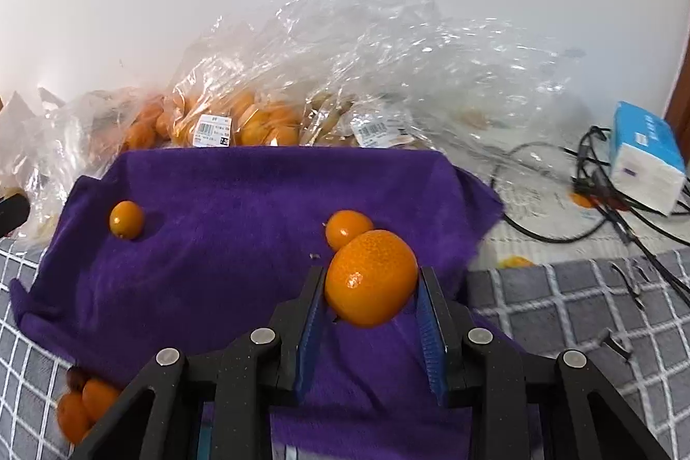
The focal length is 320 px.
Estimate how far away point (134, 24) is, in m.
0.313
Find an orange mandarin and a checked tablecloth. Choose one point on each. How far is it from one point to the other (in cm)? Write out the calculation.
Orange mandarin: at (370, 276), depth ≈ 10.0 cm
Checked tablecloth: at (597, 298), depth ≈ 17.5 cm
Difference across the image ≈ 16.6 cm
Depth difference = 17.5 - 10.0 = 7.5 cm
Total distance = sqrt(difference across the image^2 + depth difference^2) = sqrt(16.6^2 + 7.5^2) = 18.2 cm
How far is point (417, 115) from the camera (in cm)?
27.9
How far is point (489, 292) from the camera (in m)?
0.195
